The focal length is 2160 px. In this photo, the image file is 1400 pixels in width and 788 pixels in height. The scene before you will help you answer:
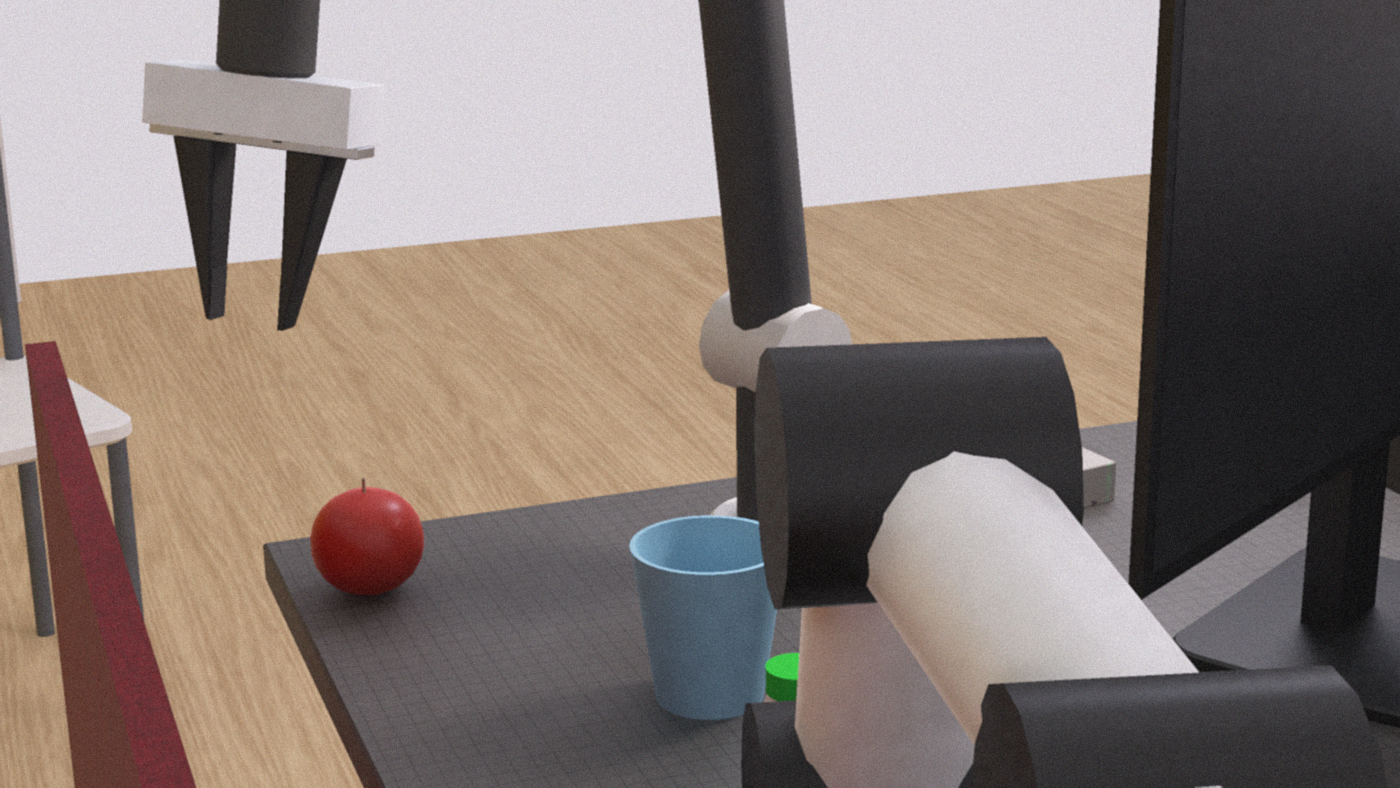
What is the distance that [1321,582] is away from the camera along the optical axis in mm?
1325

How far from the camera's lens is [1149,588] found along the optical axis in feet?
3.567

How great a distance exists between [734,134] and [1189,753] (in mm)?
738

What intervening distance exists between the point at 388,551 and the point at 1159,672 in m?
0.764

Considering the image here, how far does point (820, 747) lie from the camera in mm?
896

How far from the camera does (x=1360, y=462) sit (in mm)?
1301

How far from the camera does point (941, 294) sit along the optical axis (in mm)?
5312

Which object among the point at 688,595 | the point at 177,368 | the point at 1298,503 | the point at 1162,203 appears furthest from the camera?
the point at 177,368

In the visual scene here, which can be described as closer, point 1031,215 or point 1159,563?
point 1159,563

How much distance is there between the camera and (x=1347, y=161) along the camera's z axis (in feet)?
3.856

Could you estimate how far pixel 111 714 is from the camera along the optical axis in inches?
38.68

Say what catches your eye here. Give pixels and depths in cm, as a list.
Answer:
- cup (704,613): 121.5 cm

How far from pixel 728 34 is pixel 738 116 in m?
0.052

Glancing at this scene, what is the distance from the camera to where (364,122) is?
1132 mm

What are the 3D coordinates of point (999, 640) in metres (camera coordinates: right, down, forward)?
(0.103, 0.084, 0.738)

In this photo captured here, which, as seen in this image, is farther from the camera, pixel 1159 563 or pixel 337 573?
pixel 337 573

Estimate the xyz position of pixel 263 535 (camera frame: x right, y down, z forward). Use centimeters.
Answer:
(-77.6, 25.2, 383.2)

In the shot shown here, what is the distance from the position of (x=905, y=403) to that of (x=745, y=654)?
0.460 meters
